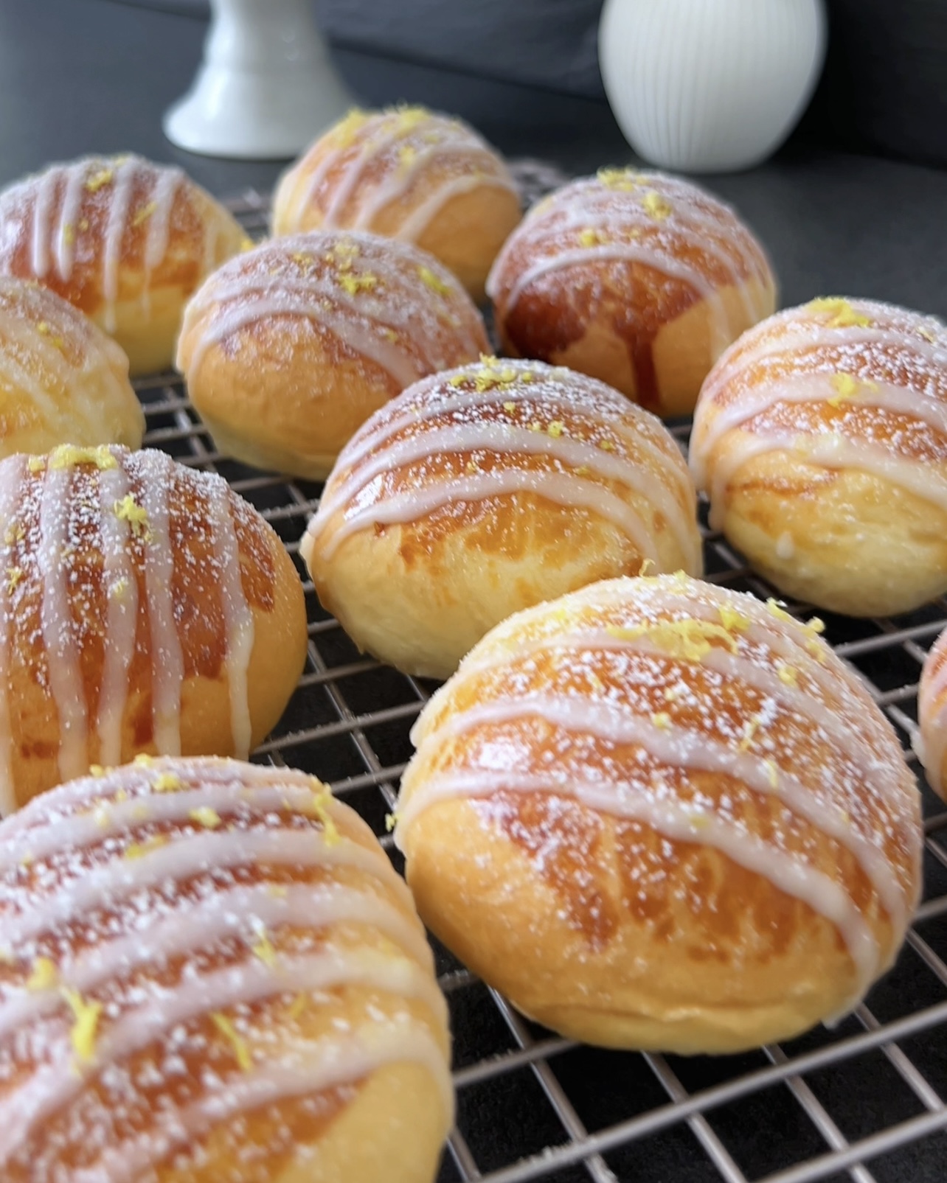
### Give me the depth of the golden brown bun at (663, 817).
Around 298 mm.

### Find the distance between pixel (755, 639) and the camera.
Around 325 mm.

### Say the depth of pixel (937, 948).
Around 332 mm.

### If I'm looking through this camera, how far away is pixel (716, 658)?
Around 316 mm.

### How far away from the viewer does pixel (830, 848) sit?
Around 301 mm.

### How far is the golden brown bun at (663, 817) from pixel (716, 658)?
Around 32 mm.

